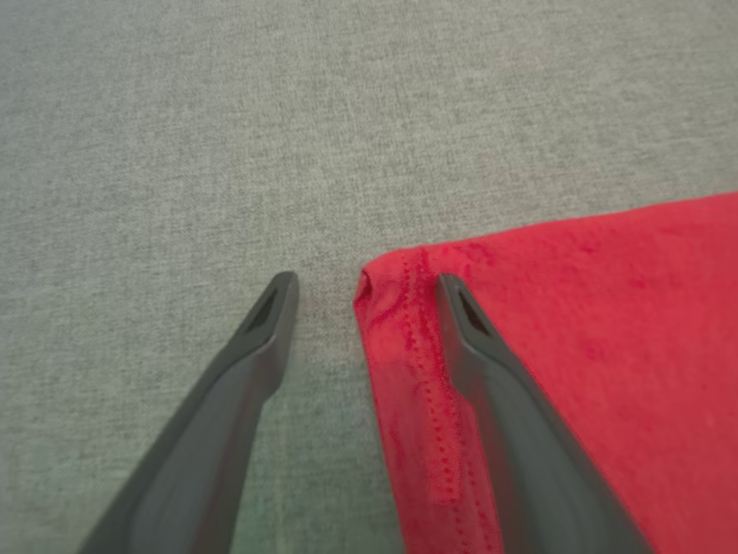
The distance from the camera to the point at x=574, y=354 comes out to 9.7 cm.
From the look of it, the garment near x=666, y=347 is 9.7 cm from the camera.
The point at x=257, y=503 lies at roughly 8.9 cm from the camera.
